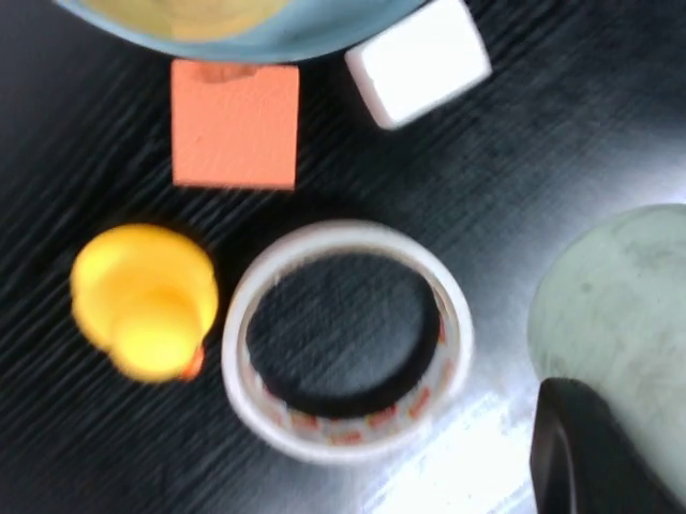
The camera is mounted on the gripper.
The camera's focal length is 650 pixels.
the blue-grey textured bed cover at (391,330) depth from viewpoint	not in view
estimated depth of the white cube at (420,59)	227 millimetres
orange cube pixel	(235,123)
